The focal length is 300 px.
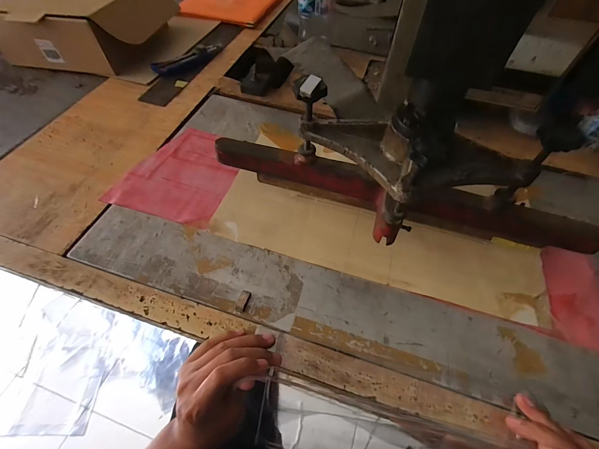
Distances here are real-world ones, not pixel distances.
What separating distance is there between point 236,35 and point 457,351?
83.6 cm

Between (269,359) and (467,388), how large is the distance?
209mm

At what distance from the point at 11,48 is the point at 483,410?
1.015 m

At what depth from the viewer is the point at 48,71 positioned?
660 millimetres

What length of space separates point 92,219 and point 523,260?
0.602 metres

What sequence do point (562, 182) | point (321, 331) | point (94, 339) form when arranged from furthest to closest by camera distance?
point (94, 339) > point (562, 182) > point (321, 331)

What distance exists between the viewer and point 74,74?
2.164 feet

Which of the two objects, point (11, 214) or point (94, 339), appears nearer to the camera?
point (11, 214)

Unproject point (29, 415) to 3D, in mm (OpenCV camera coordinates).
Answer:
(-937, 664, 1031)

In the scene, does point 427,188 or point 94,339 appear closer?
point 427,188

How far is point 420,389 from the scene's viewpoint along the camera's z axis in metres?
0.313

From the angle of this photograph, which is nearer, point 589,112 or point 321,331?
point 321,331

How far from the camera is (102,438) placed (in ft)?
3.423

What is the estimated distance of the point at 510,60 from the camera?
443mm

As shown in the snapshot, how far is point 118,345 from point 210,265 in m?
1.075

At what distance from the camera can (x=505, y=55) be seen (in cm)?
21.7

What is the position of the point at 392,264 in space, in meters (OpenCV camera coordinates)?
(0.122, 0.052, 0.392)

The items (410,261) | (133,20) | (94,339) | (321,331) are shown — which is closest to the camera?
(321,331)

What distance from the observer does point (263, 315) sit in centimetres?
34.8

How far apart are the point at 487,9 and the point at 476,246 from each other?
30.1cm

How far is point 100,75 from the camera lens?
630 millimetres

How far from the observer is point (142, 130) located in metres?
0.541

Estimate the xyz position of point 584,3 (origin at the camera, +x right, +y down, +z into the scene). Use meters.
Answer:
(0.362, -0.280, 0.377)
